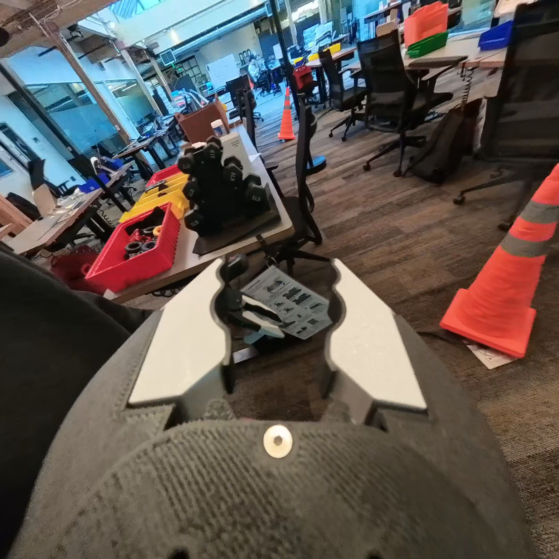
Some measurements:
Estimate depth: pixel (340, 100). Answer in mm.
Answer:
About 3052 millimeters.
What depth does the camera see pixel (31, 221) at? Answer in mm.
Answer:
About 2952 millimeters.
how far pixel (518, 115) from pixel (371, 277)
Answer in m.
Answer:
About 1.094 meters.
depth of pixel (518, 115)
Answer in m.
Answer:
About 1.213 meters.
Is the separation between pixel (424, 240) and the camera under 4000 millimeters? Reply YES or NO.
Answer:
YES.
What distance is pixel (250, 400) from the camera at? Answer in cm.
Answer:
About 121.1 centimeters.
